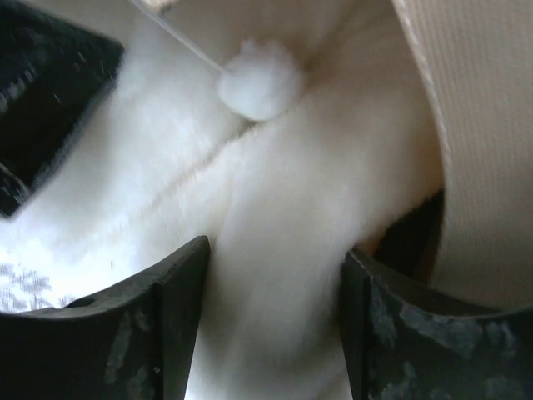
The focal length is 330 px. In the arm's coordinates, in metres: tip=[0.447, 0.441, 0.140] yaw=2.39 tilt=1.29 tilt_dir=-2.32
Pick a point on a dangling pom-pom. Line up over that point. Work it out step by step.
Dangling pom-pom: at (263, 81)
Where the gripper would land: (265, 246)
Offset right in the image ≈ 0.000 m
Offset up in the image ≈ 0.062 m
Image right, in the arm's axes = (cos(yaw), sin(yaw)) = (cos(2.39), sin(2.39)) = (-0.731, 0.683)
Image up, in the arm's axes = (-sin(yaw), cos(yaw)) = (-0.683, -0.731)
Move = offset right × image right + offset up × image up = 0.000 × (-0.731, 0.683) + 0.062 × (-0.683, -0.731) = (-0.042, -0.045) m
Target = tip + move = (0.447, 0.441) + (-0.042, -0.045) = (0.405, 0.396) m
Distance to move = √((-0.042)² + (-0.045)²) = 0.062 m
Already lined up (within 0.02 m)? 0.062 ≥ 0.02, so no
